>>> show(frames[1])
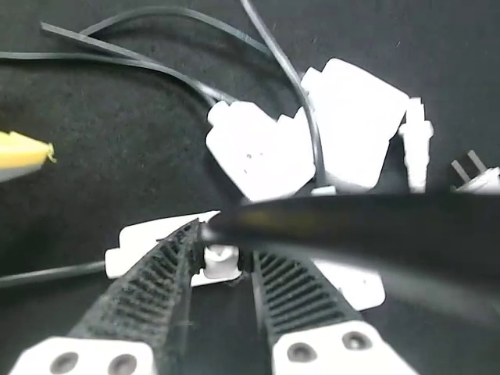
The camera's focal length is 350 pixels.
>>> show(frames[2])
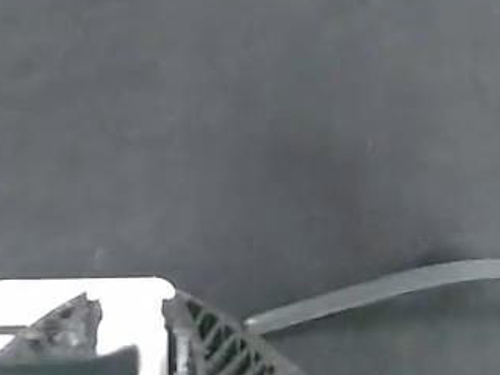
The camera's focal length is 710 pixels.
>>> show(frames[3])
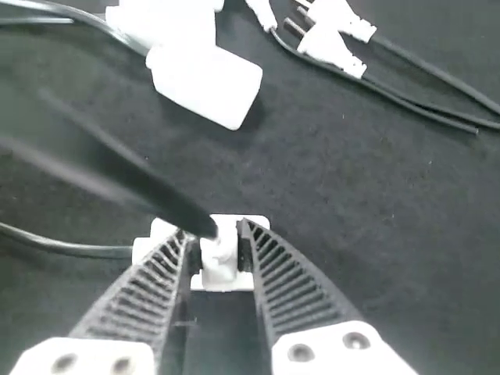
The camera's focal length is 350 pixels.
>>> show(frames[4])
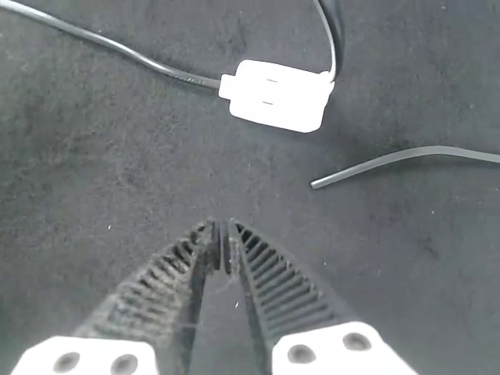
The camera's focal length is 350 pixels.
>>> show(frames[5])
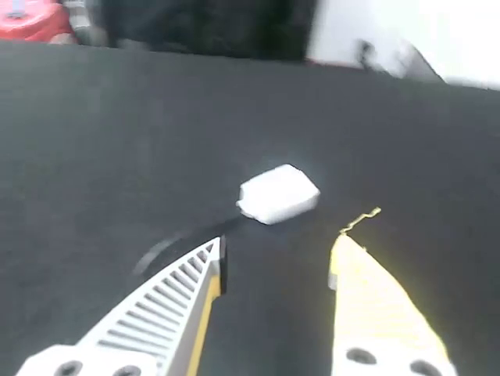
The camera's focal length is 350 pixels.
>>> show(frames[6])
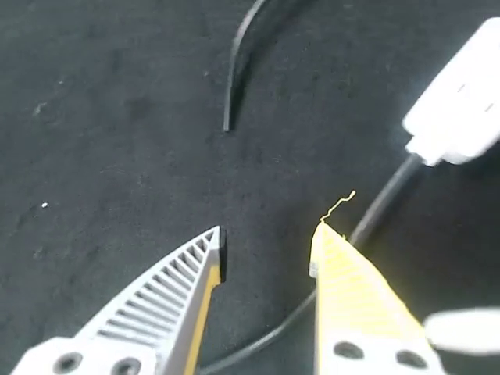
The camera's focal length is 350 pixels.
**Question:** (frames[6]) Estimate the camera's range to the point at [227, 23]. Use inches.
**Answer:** 7.0 in

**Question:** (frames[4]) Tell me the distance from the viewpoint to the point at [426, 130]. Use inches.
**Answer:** 8.4 in

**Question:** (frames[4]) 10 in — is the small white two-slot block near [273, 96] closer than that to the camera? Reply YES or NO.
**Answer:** YES

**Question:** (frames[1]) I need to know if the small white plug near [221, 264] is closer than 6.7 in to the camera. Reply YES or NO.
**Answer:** YES

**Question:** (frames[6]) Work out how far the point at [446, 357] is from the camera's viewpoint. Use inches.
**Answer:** 5.3 in

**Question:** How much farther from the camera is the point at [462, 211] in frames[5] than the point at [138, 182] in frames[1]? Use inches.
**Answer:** 5.5 in

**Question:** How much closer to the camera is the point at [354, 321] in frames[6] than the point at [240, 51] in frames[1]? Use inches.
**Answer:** 4.8 in

